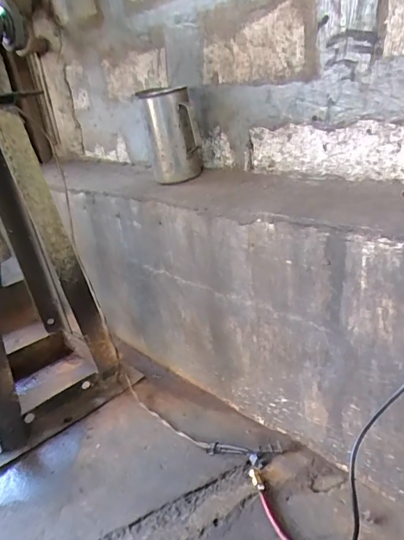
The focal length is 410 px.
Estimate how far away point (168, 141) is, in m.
0.92
